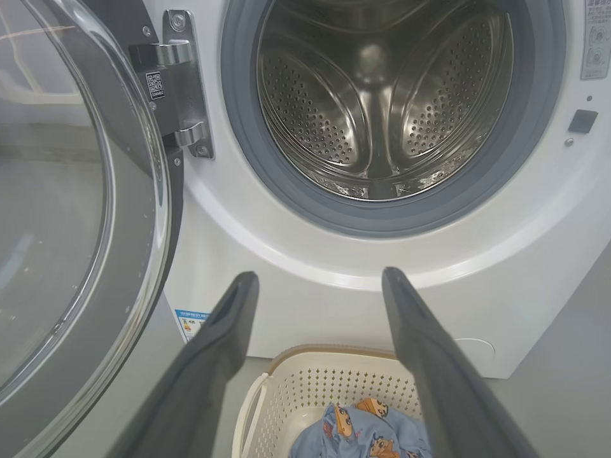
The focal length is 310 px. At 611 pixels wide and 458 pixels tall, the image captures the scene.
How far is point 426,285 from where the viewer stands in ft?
1.353

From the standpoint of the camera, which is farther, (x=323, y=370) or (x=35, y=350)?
(x=323, y=370)

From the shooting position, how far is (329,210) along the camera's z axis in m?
0.385

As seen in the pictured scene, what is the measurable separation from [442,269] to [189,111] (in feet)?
1.155

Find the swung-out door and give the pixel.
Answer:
(17, 222)

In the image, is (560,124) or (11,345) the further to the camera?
(560,124)

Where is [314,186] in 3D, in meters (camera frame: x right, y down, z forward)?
(0.010, -0.056, 0.407)

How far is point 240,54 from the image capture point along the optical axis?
11.58 inches

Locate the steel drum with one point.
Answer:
[431,107]

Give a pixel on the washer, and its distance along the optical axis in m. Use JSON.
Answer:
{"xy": [494, 267], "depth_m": 0.381}

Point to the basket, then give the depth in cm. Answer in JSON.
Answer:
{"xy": [316, 382], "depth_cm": 47.5}

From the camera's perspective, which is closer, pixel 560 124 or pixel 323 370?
pixel 560 124

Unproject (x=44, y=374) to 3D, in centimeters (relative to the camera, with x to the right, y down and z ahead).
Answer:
(-15.3, 8.6, 19.0)

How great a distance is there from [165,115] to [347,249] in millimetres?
255

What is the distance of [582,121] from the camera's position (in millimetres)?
286

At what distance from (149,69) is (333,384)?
456 millimetres

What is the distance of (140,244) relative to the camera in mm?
223

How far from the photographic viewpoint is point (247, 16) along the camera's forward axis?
273mm

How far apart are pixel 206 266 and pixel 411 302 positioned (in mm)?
380

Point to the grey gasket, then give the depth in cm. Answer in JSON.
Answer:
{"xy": [380, 220], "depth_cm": 38.5}

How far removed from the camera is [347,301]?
0.446 m

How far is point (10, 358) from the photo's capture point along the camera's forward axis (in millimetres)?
208
